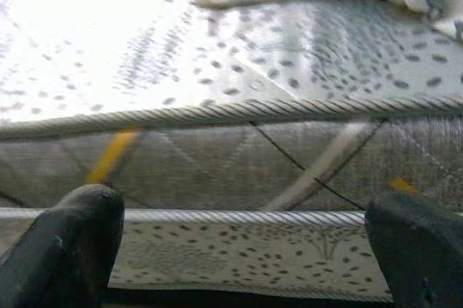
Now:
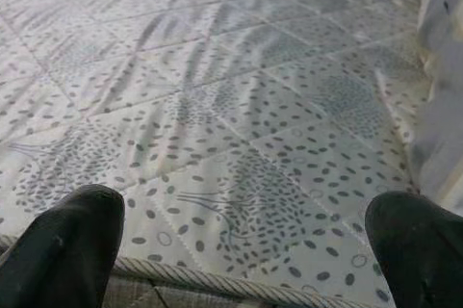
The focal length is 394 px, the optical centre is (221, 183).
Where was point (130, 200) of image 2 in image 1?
[214, 62]
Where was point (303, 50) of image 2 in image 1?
out of view
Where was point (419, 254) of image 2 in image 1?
on the gripper
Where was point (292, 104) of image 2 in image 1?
out of view
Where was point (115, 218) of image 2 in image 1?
on the gripper
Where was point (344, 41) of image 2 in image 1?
out of view
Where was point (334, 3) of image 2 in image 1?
out of view
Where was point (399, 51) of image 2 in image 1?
out of view
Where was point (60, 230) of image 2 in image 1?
on the gripper
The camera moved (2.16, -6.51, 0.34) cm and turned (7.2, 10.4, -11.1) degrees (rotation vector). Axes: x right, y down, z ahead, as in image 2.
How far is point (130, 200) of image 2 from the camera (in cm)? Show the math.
In image 1: (214, 62)
Lens distortion: small
With the camera's turn undone = (214, 62) rotated by (-7.2, -10.4, 11.1) degrees = (162, 107)
Disparity in y = 107 - 200 = -93 px
Pixels from centre = 107 - 183 = -76 px
Depth = (focal length · move down - pixels from centre · move ahead) / disparity = (394 · (-6.51) - (-76) · 0.34) / (-93) = (-2564.94 - (-25.84)) / (-93) = -2539.1 / (-93) = 27.3 cm
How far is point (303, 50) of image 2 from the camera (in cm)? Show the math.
In image 1: out of view, so can't triangulate
Depth by eye ≈ 46.9 cm
